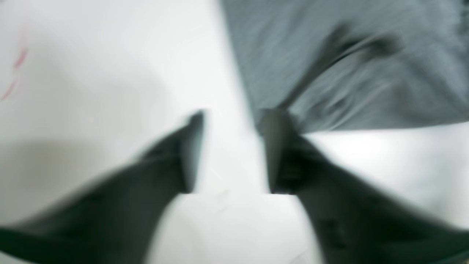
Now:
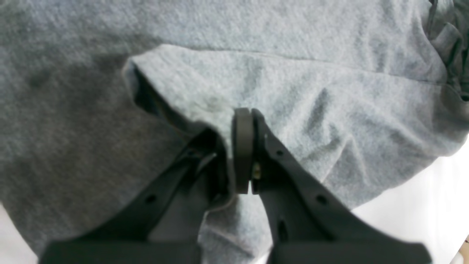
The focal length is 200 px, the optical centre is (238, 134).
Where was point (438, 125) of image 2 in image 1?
out of view
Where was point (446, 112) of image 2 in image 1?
out of view
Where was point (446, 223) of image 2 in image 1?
out of view
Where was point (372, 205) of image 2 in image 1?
[414, 132]
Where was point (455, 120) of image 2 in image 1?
out of view
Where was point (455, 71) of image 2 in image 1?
out of view
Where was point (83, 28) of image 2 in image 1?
[263, 15]
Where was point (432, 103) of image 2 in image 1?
out of view
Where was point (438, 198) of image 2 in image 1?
out of view
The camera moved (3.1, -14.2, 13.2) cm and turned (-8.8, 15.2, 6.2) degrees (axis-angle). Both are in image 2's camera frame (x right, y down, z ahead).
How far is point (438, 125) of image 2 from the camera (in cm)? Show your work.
In image 1: out of view, so can't triangulate
Estimated depth ≈ 22.5 cm
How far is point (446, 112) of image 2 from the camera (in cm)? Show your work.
In image 1: out of view, so can't triangulate
Estimated depth ≈ 22.8 cm
